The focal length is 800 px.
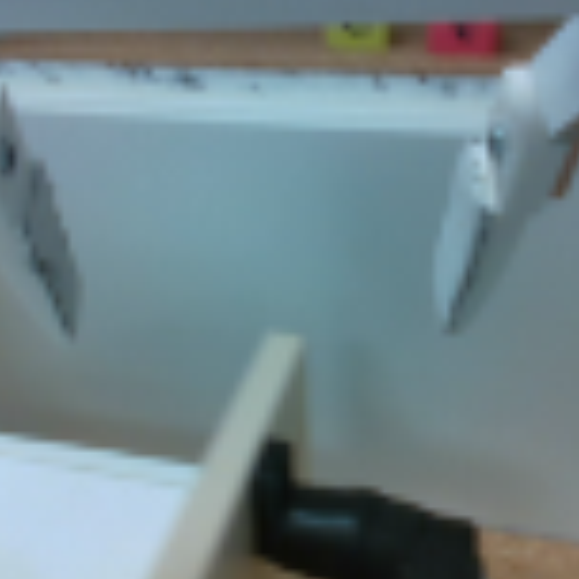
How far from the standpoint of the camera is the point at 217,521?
0.25 meters

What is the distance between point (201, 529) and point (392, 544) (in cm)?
6.3

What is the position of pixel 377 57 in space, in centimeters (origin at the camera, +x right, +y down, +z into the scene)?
(4.5, -12.0, 41.5)

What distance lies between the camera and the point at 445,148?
37.4cm

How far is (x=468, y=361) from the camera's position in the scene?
424mm

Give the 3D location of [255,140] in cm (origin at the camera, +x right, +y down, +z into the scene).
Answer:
(-1.7, -7.4, 39.7)

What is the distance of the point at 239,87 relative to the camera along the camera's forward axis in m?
0.42

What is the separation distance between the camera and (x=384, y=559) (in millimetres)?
260

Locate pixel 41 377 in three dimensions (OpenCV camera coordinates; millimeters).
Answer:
(-157, 56, 509)

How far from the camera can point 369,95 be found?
399 millimetres

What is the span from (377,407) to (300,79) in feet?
0.61

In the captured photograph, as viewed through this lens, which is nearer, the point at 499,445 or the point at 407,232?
the point at 407,232

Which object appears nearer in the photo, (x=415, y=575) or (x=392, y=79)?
(x=415, y=575)

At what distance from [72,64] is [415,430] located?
11.04 inches

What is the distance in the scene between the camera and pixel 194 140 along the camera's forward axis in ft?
1.33

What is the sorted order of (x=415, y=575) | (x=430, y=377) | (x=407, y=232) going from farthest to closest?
1. (x=430, y=377)
2. (x=407, y=232)
3. (x=415, y=575)

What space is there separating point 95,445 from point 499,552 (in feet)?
0.84

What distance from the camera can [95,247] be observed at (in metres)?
0.45

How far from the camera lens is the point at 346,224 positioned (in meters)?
0.40

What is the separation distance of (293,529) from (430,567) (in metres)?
0.05

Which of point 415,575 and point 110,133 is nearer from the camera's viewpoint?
point 415,575

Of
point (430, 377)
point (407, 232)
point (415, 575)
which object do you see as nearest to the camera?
point (415, 575)
